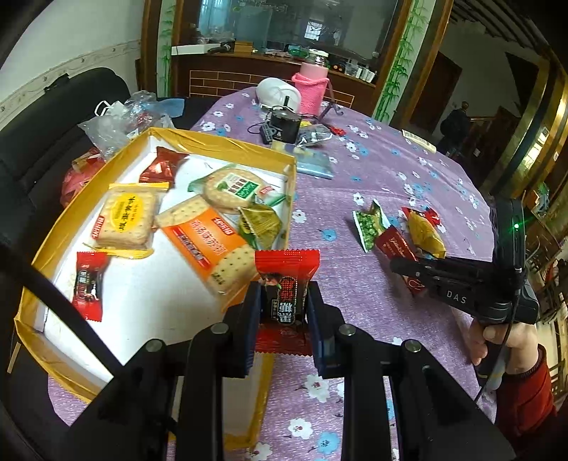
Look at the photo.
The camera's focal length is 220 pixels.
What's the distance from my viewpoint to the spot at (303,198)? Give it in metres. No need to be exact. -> 0.29
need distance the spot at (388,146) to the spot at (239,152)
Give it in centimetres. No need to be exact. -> 41
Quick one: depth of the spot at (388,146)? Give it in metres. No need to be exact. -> 0.49
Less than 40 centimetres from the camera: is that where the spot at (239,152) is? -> Yes.
